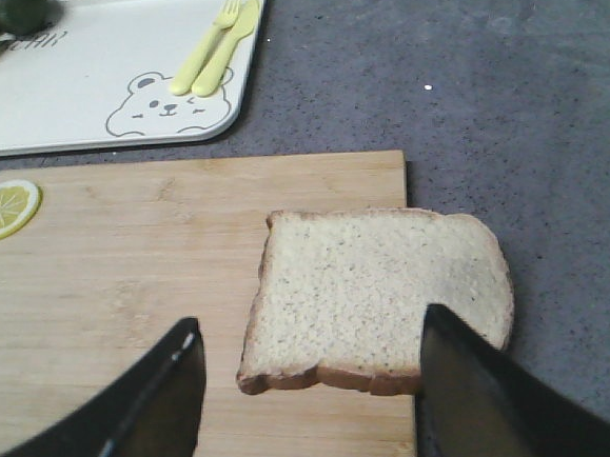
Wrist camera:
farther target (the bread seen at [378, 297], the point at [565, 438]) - The bread seen at [378, 297]
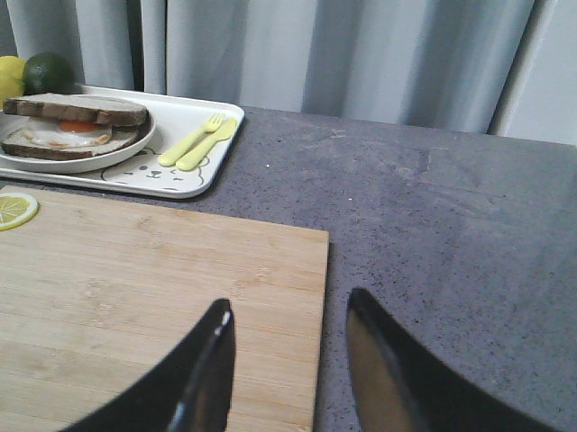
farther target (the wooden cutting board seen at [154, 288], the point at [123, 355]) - The wooden cutting board seen at [154, 288]
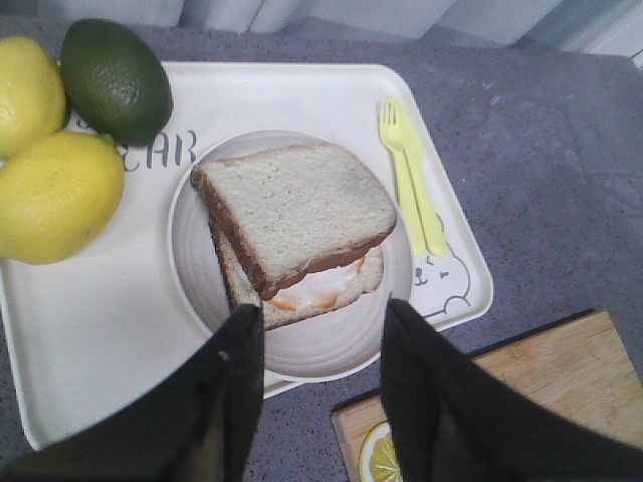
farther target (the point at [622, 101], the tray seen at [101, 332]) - The point at [622, 101]
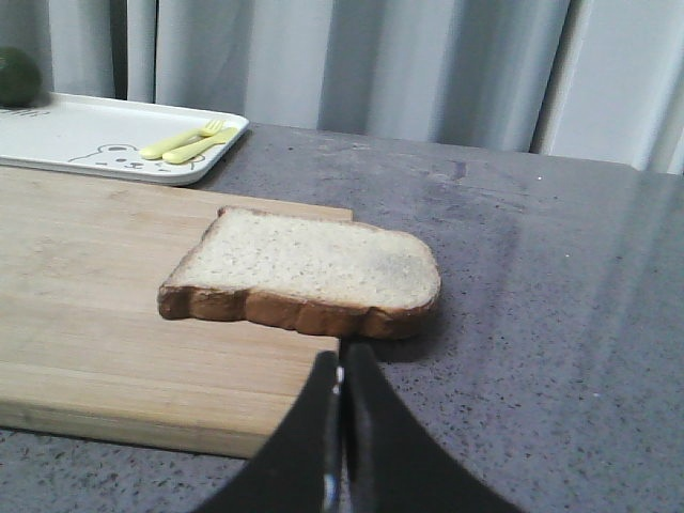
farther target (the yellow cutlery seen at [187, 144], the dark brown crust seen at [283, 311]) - The yellow cutlery
